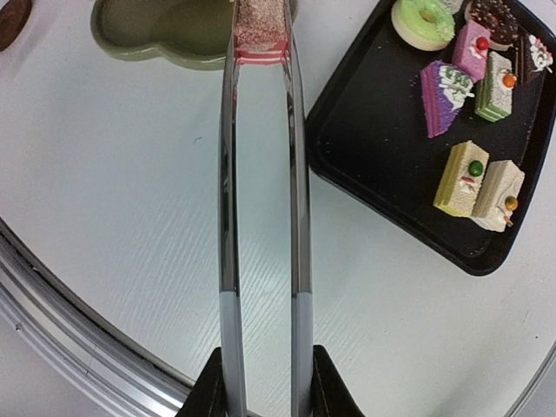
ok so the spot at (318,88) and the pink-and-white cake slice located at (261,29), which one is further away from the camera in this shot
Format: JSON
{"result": "spot at (318,88)"}
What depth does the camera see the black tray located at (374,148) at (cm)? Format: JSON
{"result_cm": 26.3}
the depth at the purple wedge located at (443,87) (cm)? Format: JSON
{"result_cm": 22.3}
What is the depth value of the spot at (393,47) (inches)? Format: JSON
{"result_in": 10.2}
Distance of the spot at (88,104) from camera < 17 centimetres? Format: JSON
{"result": false}
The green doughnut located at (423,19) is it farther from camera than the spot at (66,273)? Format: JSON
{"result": false}
